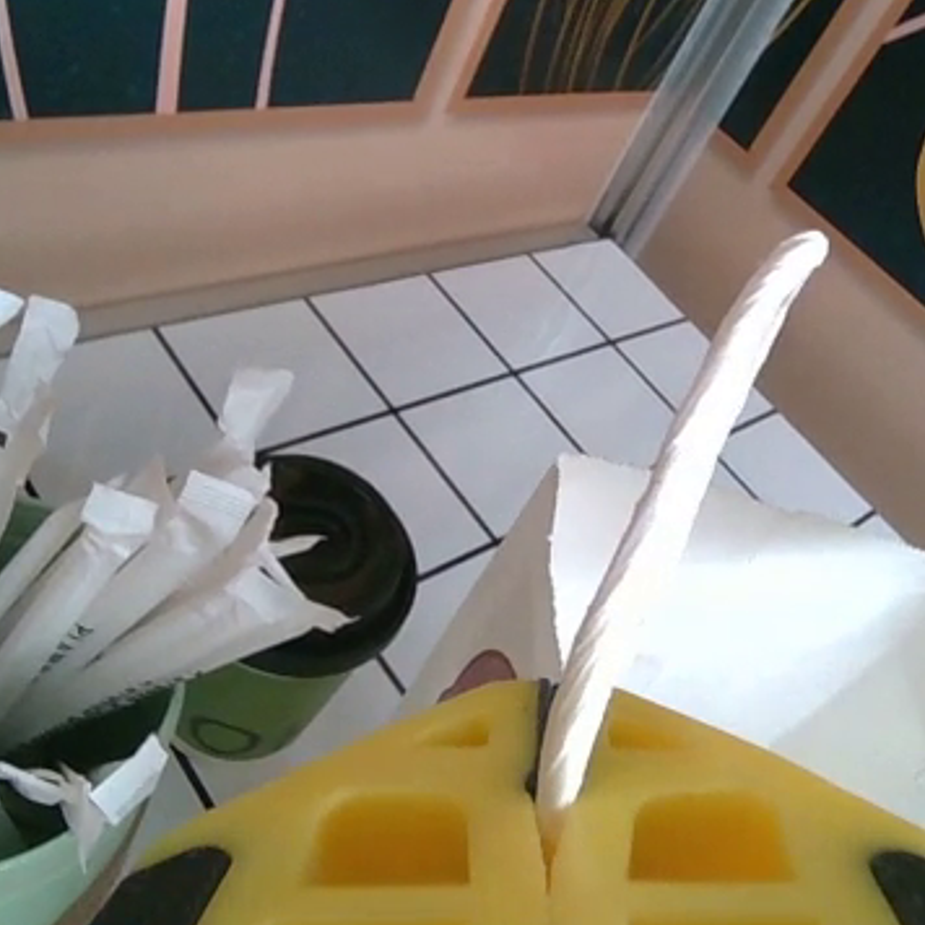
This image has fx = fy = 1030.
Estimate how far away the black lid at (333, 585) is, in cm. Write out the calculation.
Actual span ≈ 7.7 cm
Edge pixels: (327, 675), (343, 468)
Apparent span = √((343 - 327)² + (675 - 468)²) = 208 px
Depth = focal length · actual span / apparent span = 1030 · 7.7 / 208 = 38.1 cm
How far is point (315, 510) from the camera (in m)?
0.368
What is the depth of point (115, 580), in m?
0.232
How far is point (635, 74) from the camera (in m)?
0.771
